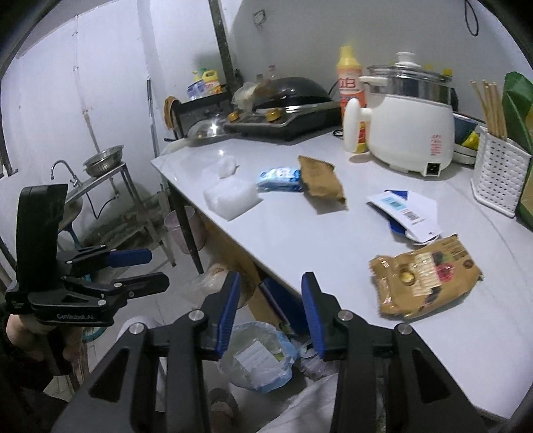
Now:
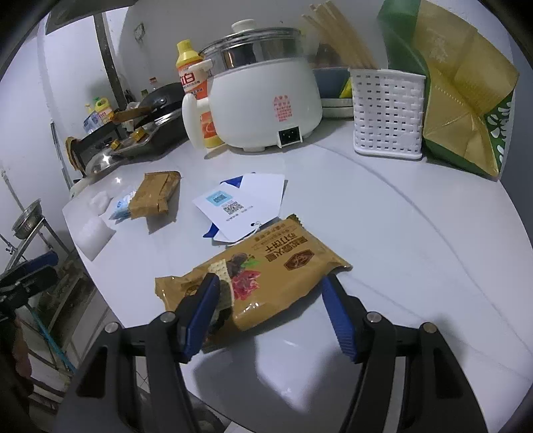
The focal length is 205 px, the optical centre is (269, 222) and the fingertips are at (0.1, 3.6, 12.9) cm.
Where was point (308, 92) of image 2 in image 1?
[450, 136]
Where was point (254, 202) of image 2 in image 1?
[425, 216]
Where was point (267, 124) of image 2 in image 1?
[422, 154]
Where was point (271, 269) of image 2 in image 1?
[457, 266]
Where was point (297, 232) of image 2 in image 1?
[462, 247]
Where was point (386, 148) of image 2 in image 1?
[495, 202]
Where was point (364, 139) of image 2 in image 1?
[484, 190]
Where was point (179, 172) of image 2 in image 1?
[333, 166]
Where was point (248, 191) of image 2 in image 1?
[416, 205]
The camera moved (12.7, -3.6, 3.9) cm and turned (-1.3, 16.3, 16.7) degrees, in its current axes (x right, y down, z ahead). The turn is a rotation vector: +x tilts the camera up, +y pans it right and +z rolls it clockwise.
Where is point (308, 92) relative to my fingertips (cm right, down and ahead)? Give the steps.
In image 1: (450, 136)
Lens distortion: too large to triangulate
Depth: about 24.7 cm
Right of the camera: about 5.5 cm
Down from the camera: about -18.8 cm
Offset = (right, down, depth) - fingertips = (5.5, -18.8, 24.7) - (0.1, 3.6, 12.9) = (5.4, -22.4, 11.8) cm
If I closed now, would that point be between the fingertips? no
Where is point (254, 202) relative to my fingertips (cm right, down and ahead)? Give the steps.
In image 1: (425, 216)
Lens distortion: too large to triangulate
Depth: about 20.0 cm
Right of the camera: about -1.6 cm
Down from the camera: about -2.1 cm
Offset = (right, down, depth) - fingertips = (-1.6, -2.1, 20.0) - (0.1, 3.6, 12.9) = (-1.7, -5.7, 7.1) cm
If I closed now, would that point be between the fingertips? no
